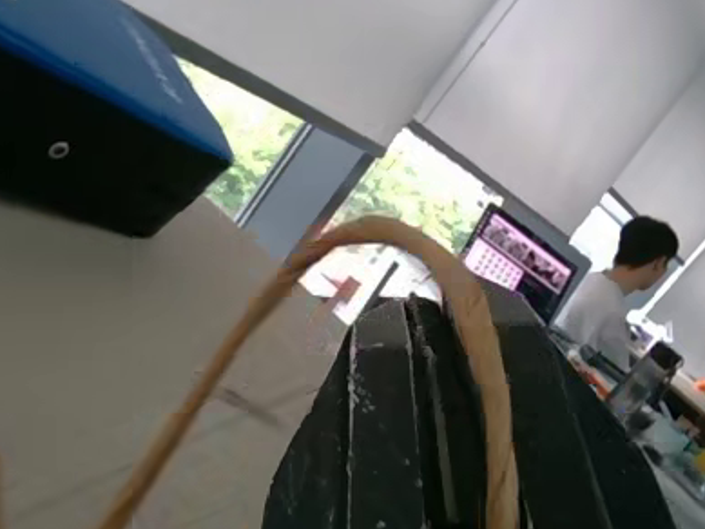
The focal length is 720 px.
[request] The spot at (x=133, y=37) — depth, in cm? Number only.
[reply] 56.5
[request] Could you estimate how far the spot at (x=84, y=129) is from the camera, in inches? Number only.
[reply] 18.0
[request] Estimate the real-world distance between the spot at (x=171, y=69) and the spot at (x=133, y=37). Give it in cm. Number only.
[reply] 4.3
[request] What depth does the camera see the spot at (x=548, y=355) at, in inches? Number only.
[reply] 2.7
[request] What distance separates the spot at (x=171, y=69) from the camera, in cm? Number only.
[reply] 59.7
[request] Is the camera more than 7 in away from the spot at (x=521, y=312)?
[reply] No
